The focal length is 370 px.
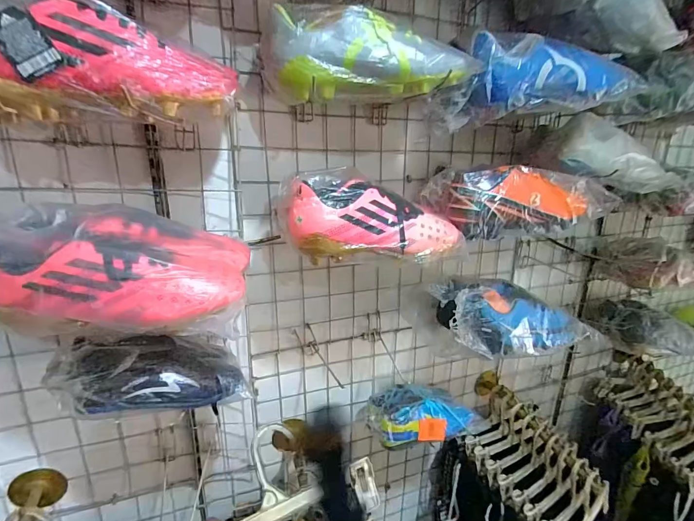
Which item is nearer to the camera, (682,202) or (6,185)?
(6,185)

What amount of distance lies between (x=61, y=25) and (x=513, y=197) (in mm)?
568

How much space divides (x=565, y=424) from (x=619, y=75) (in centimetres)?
92.2

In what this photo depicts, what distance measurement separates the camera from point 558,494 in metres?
0.714

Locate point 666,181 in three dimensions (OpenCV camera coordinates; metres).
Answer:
(0.577, -0.141, 0.649)

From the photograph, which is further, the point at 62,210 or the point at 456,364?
the point at 456,364

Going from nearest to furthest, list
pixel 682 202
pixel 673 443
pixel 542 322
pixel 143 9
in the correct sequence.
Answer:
1. pixel 143 9
2. pixel 542 322
3. pixel 682 202
4. pixel 673 443

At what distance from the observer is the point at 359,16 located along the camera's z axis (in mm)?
442

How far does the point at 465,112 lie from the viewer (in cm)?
55.3

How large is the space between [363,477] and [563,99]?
60.4 cm

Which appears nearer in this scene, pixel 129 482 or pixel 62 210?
pixel 62 210

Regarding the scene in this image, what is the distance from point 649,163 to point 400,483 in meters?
0.870

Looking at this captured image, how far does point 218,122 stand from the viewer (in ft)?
1.816

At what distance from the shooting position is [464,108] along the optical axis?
55.0 centimetres

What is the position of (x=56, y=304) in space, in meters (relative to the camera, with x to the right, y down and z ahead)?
(-0.289, 0.046, 0.377)

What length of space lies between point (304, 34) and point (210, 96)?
0.135 metres

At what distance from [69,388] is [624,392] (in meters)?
1.311

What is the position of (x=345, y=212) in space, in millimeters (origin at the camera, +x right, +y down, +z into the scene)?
(-1, -60, 474)

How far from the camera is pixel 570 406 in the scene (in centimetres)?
102.8

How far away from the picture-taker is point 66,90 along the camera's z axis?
1.168 feet

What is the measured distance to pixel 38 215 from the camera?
414 millimetres

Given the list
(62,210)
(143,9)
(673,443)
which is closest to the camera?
(62,210)

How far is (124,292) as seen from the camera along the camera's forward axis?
15.16 inches
